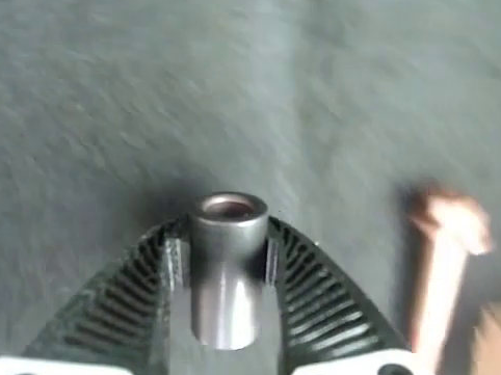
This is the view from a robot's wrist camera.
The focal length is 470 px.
* **breadth of the dark metal sleeve (centimeters):** 2
* **direct distance the copper bolt at (443, 266)–the dark metal sleeve at (227, 271) (centimeters):** 10
* **more remote of the copper bolt and the dark metal sleeve:** copper bolt
* **the dark metal sleeve longest visible dimension (centimeters):** 4
